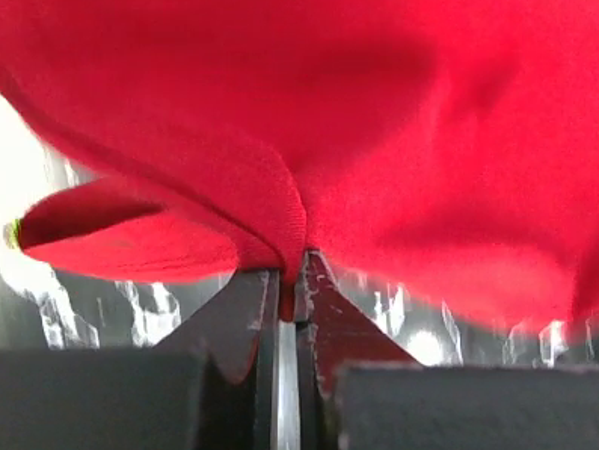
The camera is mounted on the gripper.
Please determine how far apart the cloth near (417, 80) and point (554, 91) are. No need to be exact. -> 0.09 meters
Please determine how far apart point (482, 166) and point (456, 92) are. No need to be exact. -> 0.05 meters
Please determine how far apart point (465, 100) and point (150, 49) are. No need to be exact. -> 0.16 meters
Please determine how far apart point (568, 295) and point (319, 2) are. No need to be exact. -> 0.22 meters
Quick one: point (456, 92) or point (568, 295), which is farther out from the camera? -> point (568, 295)
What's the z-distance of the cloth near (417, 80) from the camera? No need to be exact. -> 0.28 meters
